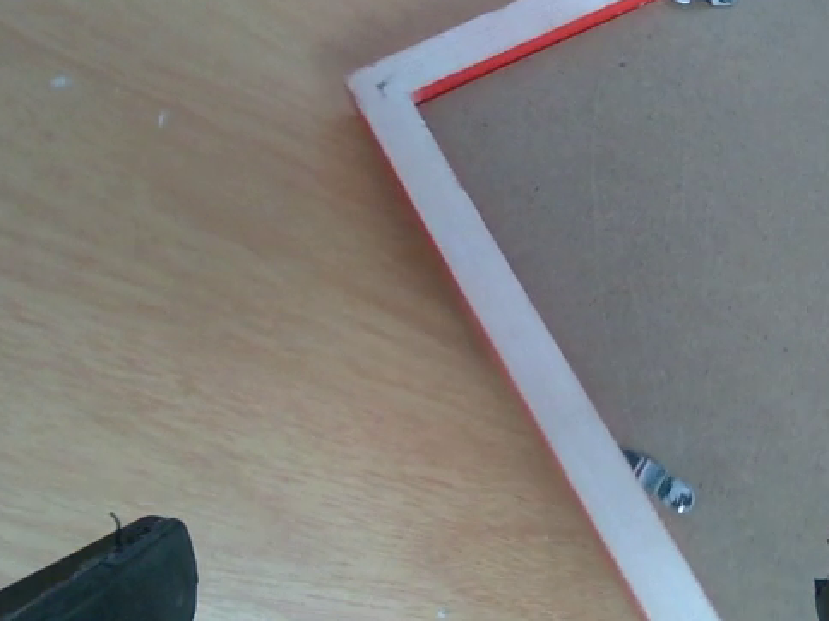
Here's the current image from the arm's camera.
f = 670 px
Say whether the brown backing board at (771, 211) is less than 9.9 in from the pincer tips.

Yes.

